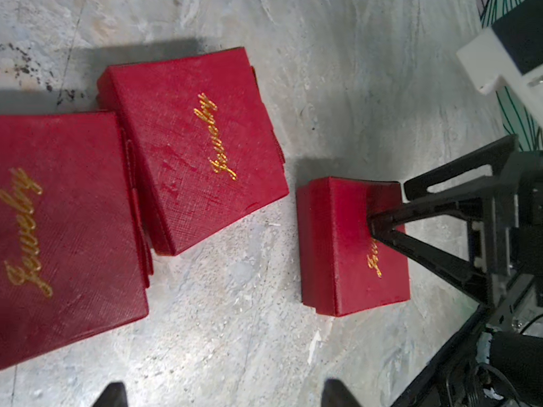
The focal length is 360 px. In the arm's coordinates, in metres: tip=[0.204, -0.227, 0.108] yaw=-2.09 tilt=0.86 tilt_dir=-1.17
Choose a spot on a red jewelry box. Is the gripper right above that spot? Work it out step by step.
Red jewelry box: at (9, 261)
Where the gripper would land: (106, 331)
Error right in the picture ≈ -0.048 m
Error up in the picture ≈ 0.032 m
Picture right, in the arm's axes = (cos(yaw), sin(yaw)) = (cos(-2.09), sin(-2.09)) = (-0.496, -0.868)
Picture up, in the arm's axes = (-sin(yaw), cos(yaw)) = (0.868, -0.496)
Move = error right · picture right + error up · picture up = -0.048 · (-0.496, -0.868) + 0.032 · (0.868, -0.496) = (0.052, 0.026) m
New position = tip + move = (0.204, -0.227) + (0.052, 0.026) = (0.256, -0.201) m
Distance to move = √(0.052² + 0.026²) = 0.058 m
Lined up (within 0.02 m)? 0.058 ≥ 0.02, so no
